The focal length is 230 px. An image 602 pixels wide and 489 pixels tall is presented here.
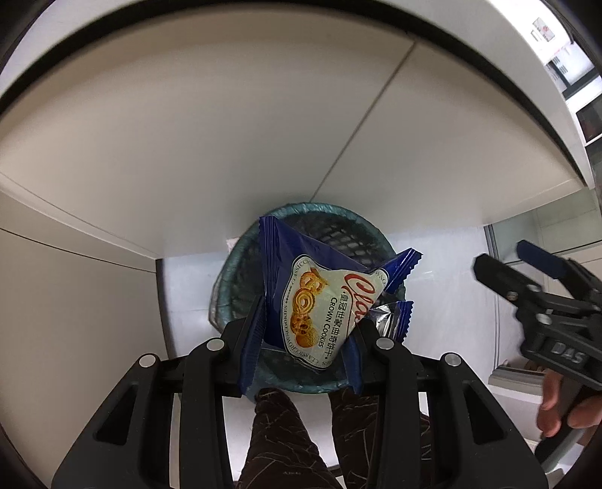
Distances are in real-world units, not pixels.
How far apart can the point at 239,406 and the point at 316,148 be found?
879 mm

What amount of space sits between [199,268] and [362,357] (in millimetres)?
759

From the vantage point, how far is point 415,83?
4.87 inches

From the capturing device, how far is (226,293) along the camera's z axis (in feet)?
0.927

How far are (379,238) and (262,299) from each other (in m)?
0.278

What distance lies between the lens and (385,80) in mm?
124

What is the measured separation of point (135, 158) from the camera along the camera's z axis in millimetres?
162

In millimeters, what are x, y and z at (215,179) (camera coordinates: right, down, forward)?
(-96, -78, 244)

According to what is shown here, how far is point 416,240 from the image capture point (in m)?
0.917

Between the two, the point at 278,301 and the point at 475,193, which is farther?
the point at 475,193

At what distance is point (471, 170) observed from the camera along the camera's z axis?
0.910ft

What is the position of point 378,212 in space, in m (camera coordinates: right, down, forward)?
(0.172, -0.076, 0.481)

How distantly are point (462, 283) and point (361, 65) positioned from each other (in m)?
1.164

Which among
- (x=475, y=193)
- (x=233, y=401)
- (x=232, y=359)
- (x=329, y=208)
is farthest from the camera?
(x=233, y=401)

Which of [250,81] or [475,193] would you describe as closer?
[250,81]

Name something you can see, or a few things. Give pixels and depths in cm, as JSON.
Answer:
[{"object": "bin", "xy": [233, 271], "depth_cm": 29.2}]

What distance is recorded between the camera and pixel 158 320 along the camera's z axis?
60.3cm

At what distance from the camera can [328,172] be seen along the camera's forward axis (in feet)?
0.889
